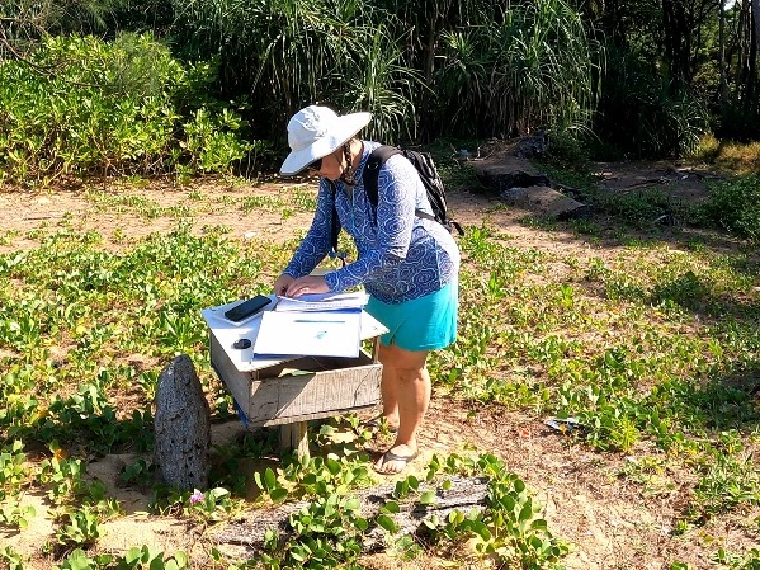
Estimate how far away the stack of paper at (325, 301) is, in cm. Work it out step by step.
Endpoints: (275, 303), (367, 300)
Physical size ≈ 30.3 cm
Size in pixels = sqrt((367 - 275)^2 + (303 - 300)^2) = 92 px
Focal length ≈ 870 px
Distance from the camera = focal length * physical size / size in pixels = 870 * 30.3 / 92 = 286.5 cm
